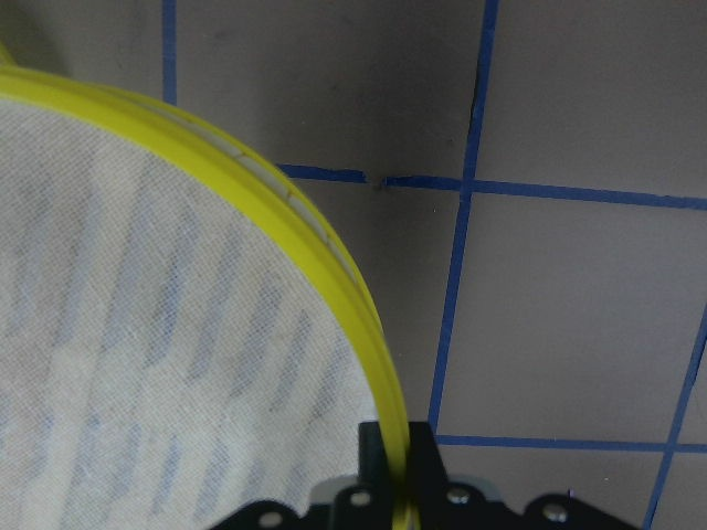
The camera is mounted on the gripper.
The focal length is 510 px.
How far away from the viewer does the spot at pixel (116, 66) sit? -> ~380 millimeters.
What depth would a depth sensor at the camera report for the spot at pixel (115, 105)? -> ~117 millimeters.
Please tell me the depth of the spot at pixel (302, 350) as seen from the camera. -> ~171 millimeters.
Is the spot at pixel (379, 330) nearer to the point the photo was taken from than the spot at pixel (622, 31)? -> Yes.
